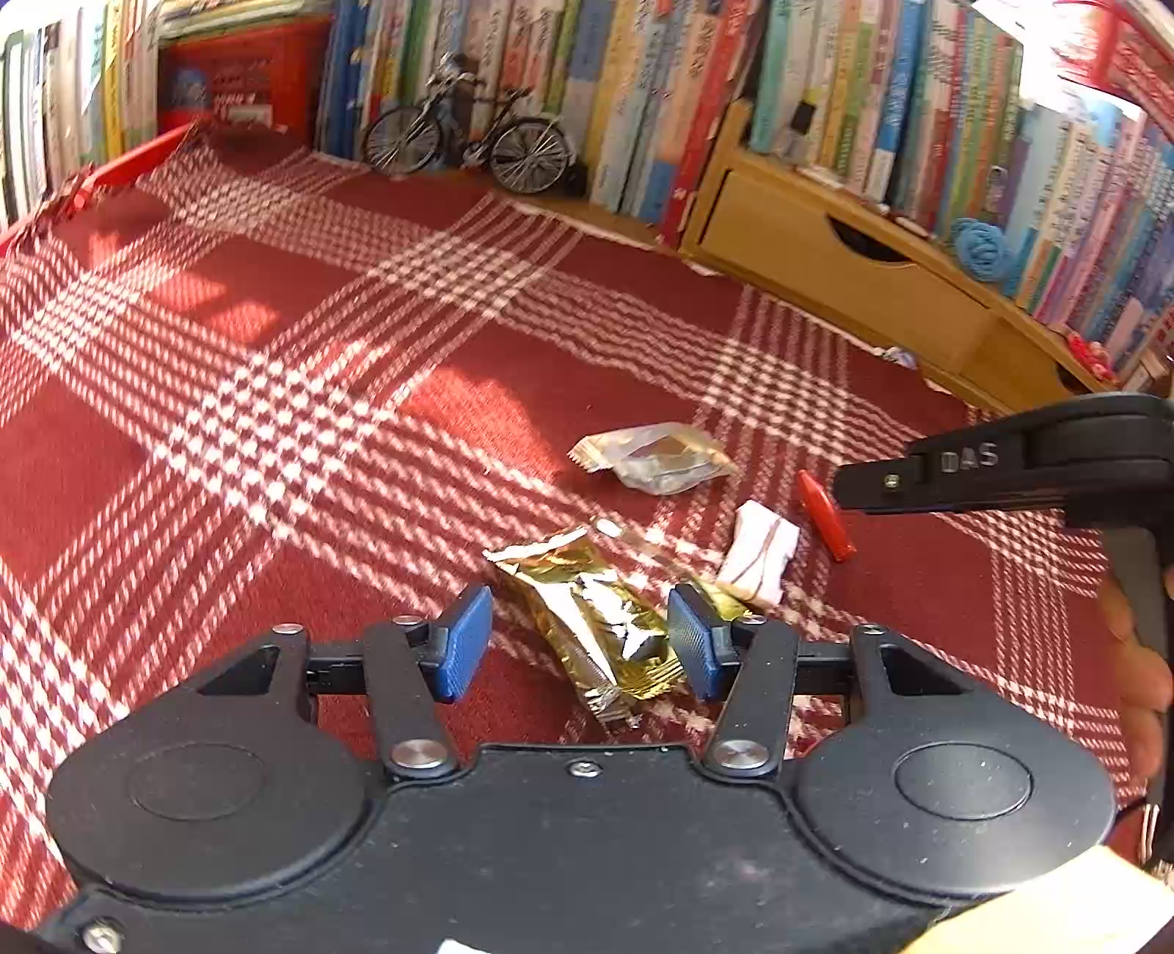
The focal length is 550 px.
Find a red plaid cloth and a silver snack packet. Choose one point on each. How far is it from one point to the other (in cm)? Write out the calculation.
Red plaid cloth: pixel (293, 410), depth ≈ 21.8 cm
Silver snack packet: pixel (652, 458), depth ≈ 22.4 cm
Offset across the image ≈ 15.8 cm
Depth offset = 22.4 - 21.8 = 0.6 cm
Distance = √(offset across the image² + depth offset²) = √(15.8² + 0.6²) = 15.8 cm
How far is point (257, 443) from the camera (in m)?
0.202
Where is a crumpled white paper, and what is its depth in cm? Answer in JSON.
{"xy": [759, 553], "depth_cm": 20.5}
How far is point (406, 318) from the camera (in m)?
0.271
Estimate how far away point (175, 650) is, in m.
0.143
